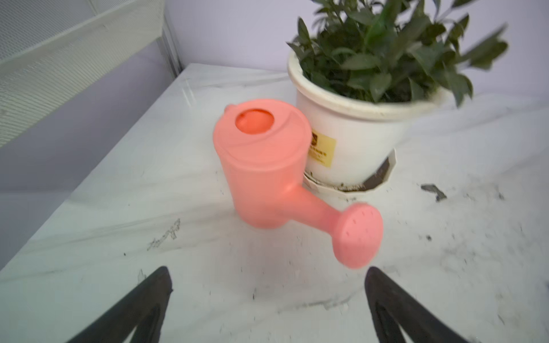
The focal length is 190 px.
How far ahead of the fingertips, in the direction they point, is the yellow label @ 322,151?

That'd be 15.7 cm.

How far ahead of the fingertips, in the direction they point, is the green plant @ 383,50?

That'd be 10.2 cm.

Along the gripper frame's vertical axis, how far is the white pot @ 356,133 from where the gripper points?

Shift 3.0 cm up.

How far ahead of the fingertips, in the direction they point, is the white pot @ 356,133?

That'd be 12.6 cm.

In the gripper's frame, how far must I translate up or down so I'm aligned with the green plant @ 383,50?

Go 9.7 cm up.

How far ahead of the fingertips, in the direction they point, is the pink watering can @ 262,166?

That'd be 8.1 cm.

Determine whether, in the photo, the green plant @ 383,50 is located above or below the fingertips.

The green plant @ 383,50 appears above the fingertips in the photo.

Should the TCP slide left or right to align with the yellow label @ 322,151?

That's right.

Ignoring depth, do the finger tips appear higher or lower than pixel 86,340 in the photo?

In the photo, the finger tips appear higher than pixel 86,340.

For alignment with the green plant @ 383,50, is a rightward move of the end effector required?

yes

